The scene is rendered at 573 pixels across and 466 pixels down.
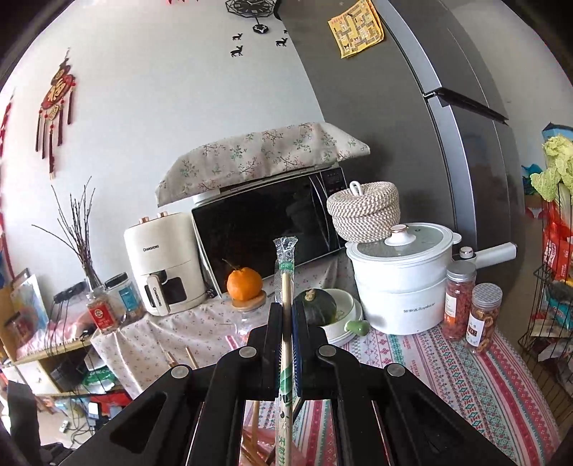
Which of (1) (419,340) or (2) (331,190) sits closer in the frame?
(1) (419,340)

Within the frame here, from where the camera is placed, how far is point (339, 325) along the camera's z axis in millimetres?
394

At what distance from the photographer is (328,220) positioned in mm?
629

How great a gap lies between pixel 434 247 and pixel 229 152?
1.625ft

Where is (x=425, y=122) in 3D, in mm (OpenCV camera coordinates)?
(363, -343, 425)

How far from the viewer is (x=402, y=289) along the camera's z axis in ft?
1.113

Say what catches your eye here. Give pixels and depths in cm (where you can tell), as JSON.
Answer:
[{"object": "microwave", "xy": [265, 229], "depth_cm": 57.7}, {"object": "wire rack", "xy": [552, 323]}]

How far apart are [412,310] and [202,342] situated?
57.8 centimetres

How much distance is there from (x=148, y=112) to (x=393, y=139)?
0.957 meters

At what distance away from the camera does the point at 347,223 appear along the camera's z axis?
0.443m

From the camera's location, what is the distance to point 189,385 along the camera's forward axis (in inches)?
2.28

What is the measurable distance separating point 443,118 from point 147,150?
3.328 feet

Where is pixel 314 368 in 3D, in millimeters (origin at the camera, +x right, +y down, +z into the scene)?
(9, 41, 70)

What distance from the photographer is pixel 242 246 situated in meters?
0.565

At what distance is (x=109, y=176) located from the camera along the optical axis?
0.659m

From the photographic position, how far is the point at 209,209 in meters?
0.517

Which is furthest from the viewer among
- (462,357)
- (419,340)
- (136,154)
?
(136,154)

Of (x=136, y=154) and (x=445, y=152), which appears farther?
(x=136, y=154)
